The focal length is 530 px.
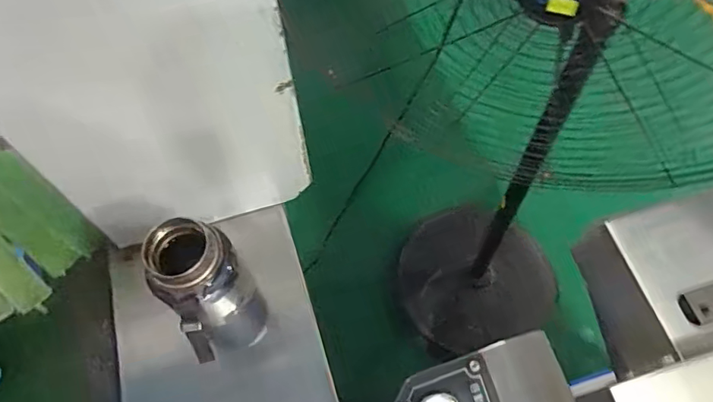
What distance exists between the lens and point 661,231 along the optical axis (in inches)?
16.99

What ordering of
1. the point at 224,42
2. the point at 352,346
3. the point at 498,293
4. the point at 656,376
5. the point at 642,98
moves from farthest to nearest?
the point at 498,293, the point at 352,346, the point at 642,98, the point at 224,42, the point at 656,376

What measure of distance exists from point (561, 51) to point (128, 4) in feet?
1.746

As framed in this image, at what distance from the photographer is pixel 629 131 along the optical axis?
2.416 feet

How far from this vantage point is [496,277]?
1295 mm

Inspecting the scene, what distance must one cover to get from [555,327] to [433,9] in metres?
0.934

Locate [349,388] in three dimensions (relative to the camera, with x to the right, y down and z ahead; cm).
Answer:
(-1.4, 39.0, 110.7)

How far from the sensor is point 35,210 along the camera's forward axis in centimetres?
60.2

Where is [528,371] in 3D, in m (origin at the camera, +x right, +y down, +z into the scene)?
(0.156, 0.154, 0.475)

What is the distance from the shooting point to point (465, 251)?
5.164ft

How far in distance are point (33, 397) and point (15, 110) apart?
36.8 centimetres

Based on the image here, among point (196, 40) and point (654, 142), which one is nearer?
point (196, 40)

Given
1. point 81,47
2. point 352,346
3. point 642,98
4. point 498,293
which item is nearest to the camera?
point 81,47

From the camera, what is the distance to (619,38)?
631 millimetres

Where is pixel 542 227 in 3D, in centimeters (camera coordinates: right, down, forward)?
(42.9, 6.1, 120.6)

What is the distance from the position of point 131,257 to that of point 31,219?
0.135m

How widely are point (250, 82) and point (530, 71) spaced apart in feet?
1.382

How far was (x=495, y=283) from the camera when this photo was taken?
4.268ft

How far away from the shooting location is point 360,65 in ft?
2.364

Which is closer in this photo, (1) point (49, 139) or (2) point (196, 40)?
(2) point (196, 40)

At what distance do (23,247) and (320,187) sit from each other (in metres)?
0.420

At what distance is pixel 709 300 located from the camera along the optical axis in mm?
413

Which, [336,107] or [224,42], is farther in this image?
[336,107]
